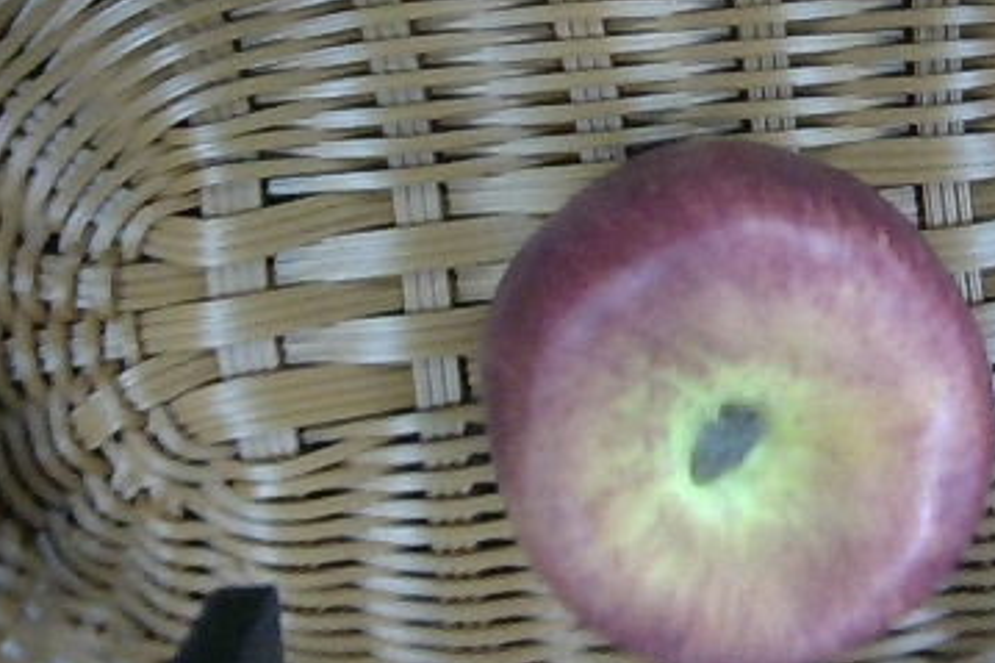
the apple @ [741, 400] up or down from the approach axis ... up
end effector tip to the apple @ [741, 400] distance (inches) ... 1
